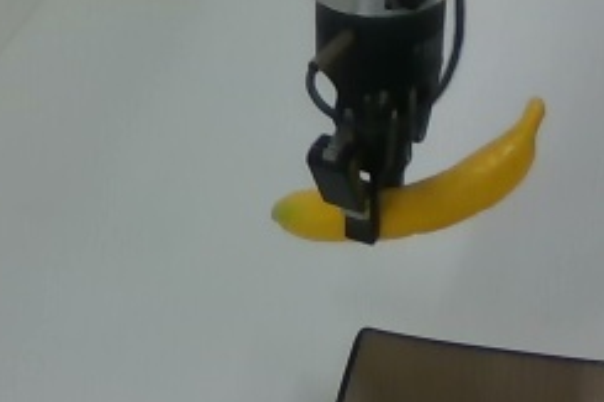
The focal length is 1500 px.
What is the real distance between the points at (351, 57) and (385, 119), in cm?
5.5
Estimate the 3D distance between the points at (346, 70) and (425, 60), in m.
0.045
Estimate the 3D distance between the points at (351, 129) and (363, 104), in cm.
1.7
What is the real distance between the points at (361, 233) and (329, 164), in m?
0.086
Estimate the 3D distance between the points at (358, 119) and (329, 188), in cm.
5.4
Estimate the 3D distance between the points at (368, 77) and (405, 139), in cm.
9.1
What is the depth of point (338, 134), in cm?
88.9
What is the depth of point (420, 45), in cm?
85.9
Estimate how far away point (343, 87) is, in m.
0.882
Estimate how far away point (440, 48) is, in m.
0.876
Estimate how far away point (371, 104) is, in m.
0.886
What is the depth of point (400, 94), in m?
0.919
